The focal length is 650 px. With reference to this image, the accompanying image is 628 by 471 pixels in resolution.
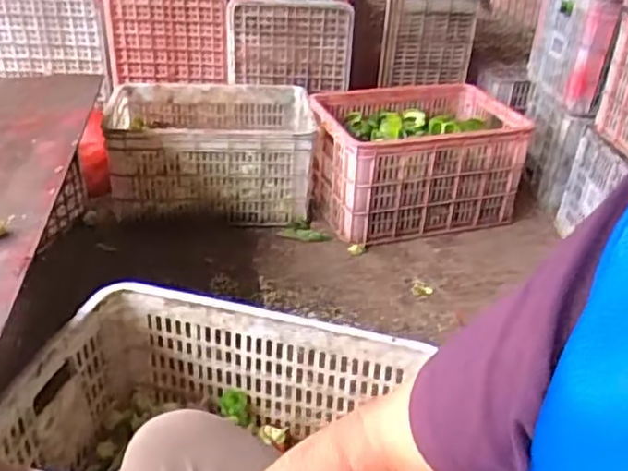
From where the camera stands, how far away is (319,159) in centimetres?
171.1

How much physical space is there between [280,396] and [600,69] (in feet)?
3.79

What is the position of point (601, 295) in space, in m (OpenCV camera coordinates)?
(0.110, 0.023, 0.250)

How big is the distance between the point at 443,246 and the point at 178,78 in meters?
0.88

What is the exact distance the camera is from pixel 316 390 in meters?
0.98

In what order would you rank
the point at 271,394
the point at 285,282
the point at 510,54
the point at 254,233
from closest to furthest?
the point at 271,394, the point at 285,282, the point at 254,233, the point at 510,54

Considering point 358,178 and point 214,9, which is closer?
point 358,178

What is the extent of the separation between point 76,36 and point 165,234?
61.0 centimetres

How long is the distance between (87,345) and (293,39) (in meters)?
1.07

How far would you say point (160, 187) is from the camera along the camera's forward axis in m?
1.60

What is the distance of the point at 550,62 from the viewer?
1.77 meters

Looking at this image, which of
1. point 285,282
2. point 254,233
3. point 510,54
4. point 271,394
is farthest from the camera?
point 510,54

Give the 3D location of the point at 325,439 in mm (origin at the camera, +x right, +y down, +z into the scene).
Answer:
(7, 127, 405)

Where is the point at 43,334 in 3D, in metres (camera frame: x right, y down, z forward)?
(-0.601, 0.221, 1.452)

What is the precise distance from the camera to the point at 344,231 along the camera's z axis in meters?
1.61

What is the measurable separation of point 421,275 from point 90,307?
2.720 feet

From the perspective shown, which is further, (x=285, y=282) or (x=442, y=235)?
(x=442, y=235)

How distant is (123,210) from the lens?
1.61 m

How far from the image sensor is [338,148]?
1.52 meters

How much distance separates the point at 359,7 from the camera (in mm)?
1970

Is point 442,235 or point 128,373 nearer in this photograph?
point 128,373

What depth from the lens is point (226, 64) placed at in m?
1.86

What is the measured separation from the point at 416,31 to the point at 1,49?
3.785 feet
